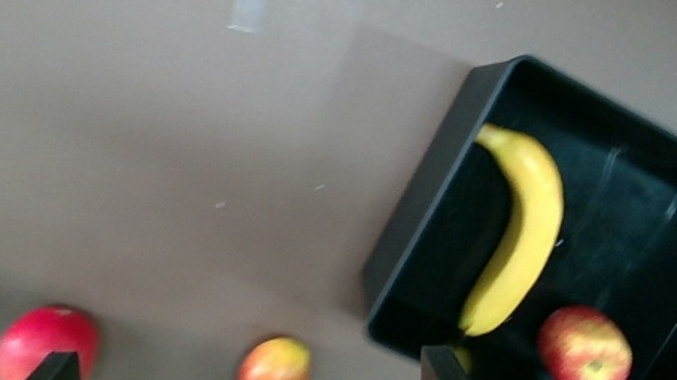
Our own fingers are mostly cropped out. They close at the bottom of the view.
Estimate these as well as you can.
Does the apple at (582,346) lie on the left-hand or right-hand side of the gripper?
right
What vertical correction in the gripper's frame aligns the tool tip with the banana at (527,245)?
down 53 millimeters
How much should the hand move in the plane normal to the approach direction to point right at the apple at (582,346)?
right 256 millimeters and down 137 millimeters
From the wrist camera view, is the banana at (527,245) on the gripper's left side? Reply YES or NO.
NO
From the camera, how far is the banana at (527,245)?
489 millimeters
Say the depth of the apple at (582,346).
485 millimeters
